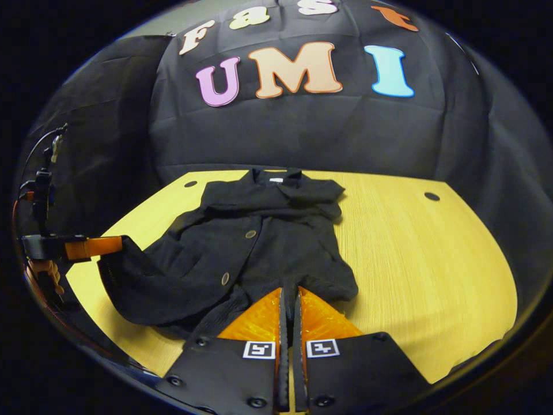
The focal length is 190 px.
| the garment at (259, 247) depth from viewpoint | 29.4 cm |
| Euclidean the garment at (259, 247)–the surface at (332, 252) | 11.6 cm |
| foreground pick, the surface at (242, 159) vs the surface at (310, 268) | the surface at (310, 268) |
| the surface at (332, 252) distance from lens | 27.9 cm |
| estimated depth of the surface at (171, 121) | 88.8 cm |
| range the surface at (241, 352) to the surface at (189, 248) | 28.9 cm |
